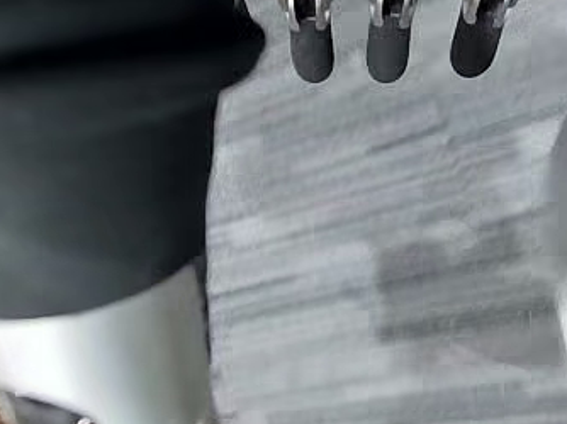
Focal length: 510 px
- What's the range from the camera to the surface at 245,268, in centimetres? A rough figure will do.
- Roughly 78 centimetres
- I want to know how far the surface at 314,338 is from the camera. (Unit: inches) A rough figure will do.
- Roughly 29 inches
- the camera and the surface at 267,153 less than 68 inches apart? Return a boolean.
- True
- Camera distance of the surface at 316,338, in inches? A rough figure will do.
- Roughly 29 inches
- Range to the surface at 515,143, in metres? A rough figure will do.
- Roughly 0.55 metres
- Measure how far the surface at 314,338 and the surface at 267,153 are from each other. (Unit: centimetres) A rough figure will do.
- Roughly 27 centimetres
